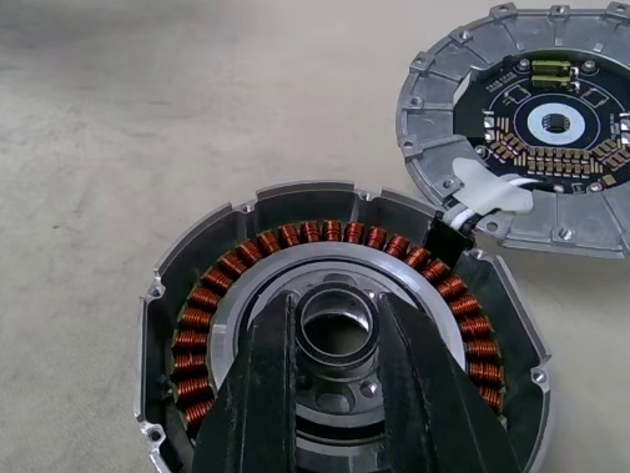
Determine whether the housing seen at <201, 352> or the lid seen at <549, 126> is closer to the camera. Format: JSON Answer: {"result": "housing"}
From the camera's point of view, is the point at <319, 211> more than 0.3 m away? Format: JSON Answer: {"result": false}
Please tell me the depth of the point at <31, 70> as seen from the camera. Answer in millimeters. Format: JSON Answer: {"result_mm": 202}
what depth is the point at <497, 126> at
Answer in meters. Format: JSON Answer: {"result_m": 0.146}
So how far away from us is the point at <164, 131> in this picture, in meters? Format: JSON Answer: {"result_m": 0.178}
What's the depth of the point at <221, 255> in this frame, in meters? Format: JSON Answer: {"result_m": 0.119}
